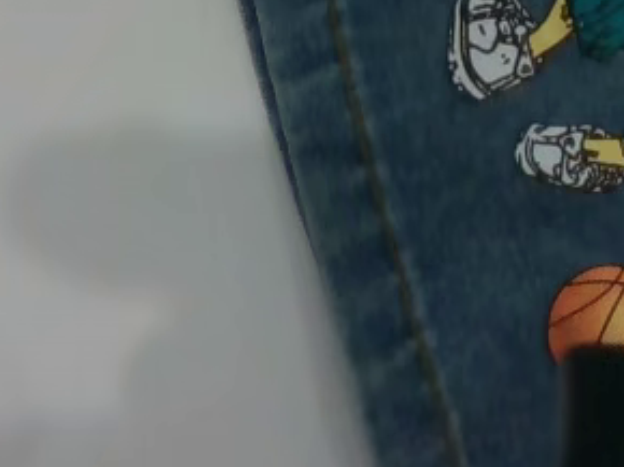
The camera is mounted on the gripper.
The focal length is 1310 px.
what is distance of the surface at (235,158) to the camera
It's about 26.9 centimeters away.
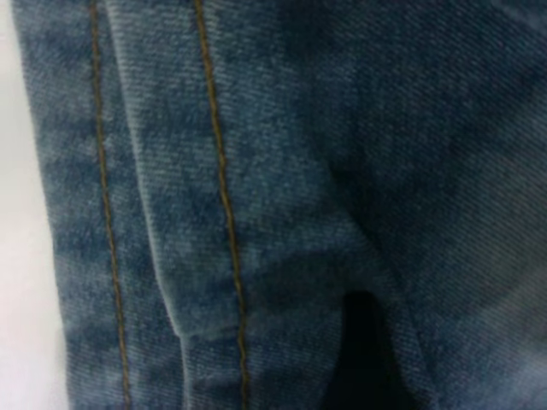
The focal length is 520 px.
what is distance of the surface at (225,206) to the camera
It's about 11.4 centimeters away.
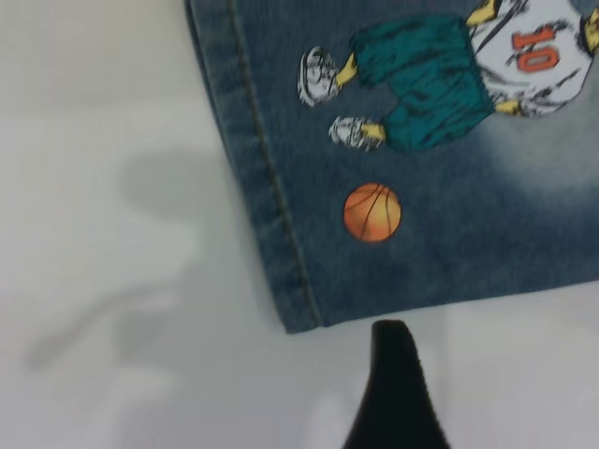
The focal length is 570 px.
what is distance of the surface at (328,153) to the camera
It's about 25.6 centimeters away.
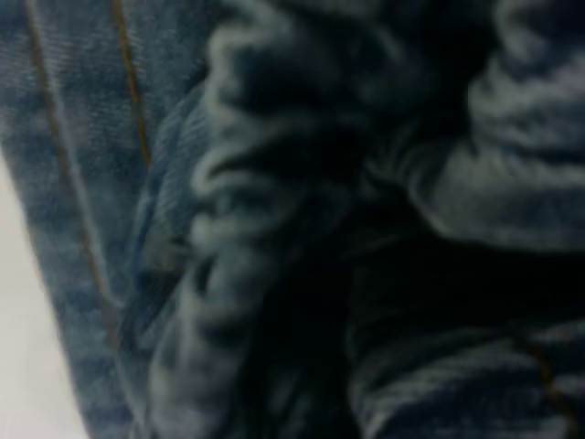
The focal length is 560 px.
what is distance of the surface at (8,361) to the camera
It's about 19.5 centimeters away.
